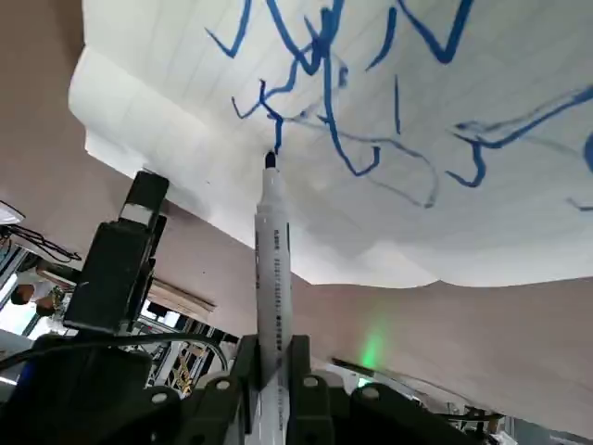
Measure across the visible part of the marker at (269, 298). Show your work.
Physical size ~ 1.3 cm
Opposite edges: (257, 298), (290, 298)
Size in the image = 290 - 257 = 33 px
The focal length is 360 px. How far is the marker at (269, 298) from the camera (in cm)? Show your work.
Depth = focal length * physical size / size in the image = 360 * 1.3 / 33 = 14.2 cm
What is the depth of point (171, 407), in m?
0.102
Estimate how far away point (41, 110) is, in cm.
22.6
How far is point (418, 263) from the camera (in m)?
0.200
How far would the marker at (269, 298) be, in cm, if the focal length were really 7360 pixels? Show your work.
Depth = focal length * physical size / size in the image = 7360 * 1.3 / 33 = 289.9 cm
